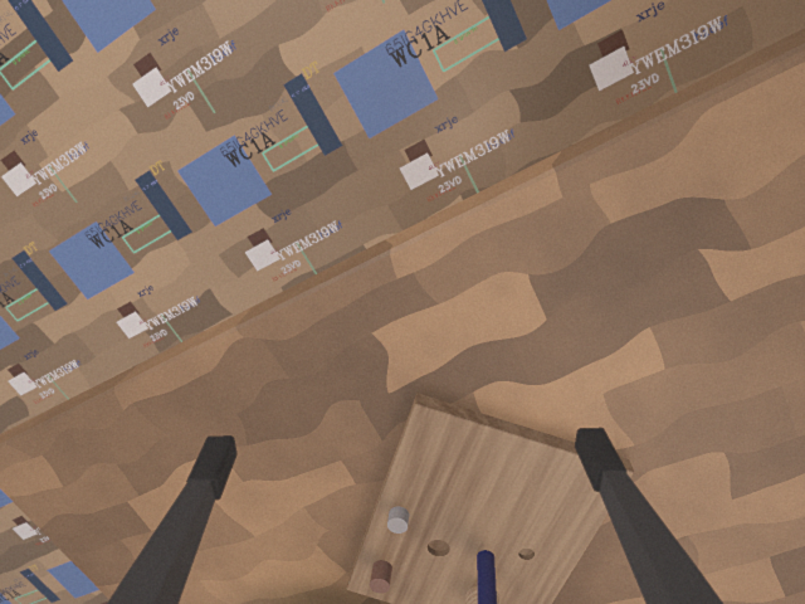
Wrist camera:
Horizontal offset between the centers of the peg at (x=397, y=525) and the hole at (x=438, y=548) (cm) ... 3
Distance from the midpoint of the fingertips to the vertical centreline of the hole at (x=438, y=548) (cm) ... 17
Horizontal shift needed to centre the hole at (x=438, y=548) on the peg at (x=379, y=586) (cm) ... 4
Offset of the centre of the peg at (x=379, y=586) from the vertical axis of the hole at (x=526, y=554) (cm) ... 9
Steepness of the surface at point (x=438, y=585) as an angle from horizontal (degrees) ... 0
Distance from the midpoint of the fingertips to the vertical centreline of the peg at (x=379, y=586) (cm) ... 19
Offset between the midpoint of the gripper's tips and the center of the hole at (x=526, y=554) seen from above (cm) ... 18
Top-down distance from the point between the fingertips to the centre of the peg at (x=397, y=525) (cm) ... 15
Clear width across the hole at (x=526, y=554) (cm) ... 1
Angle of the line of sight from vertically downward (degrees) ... 25
